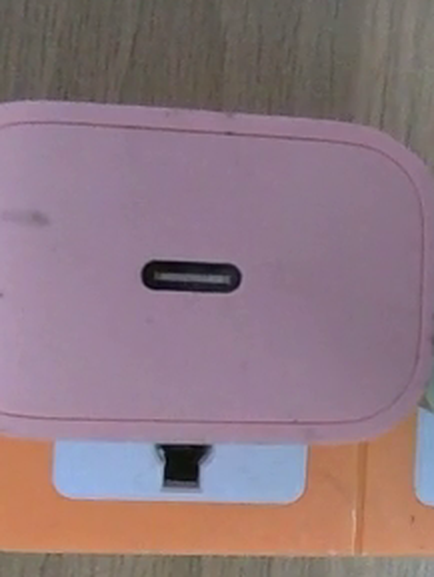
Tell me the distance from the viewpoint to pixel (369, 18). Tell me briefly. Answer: From the lens, pixel (369, 18) is about 14.1 centimeters away.
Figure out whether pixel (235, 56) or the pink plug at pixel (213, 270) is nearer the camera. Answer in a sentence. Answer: When the pink plug at pixel (213, 270) and pixel (235, 56) are compared by distance to the camera, the closer is the pink plug at pixel (213, 270).
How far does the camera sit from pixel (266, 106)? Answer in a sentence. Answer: From the viewpoint of this photo, pixel (266, 106) is 13.9 centimeters away.
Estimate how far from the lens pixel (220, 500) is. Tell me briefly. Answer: The range from the camera to pixel (220, 500) is 10.4 centimeters.
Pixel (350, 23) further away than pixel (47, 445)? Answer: Yep
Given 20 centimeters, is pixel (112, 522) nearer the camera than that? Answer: Yep
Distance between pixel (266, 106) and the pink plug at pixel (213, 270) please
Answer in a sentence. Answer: The straight-line distance between pixel (266, 106) and the pink plug at pixel (213, 270) is 8.3 centimeters.
